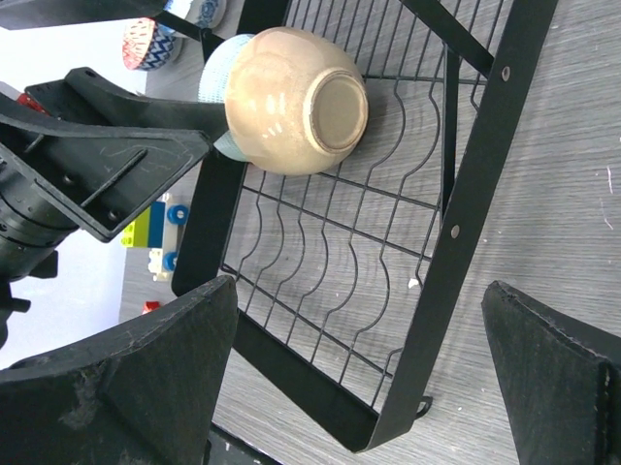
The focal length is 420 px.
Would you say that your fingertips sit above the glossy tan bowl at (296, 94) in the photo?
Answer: no
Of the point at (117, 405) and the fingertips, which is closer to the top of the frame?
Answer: the fingertips
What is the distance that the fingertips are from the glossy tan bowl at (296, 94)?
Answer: around 17.7cm
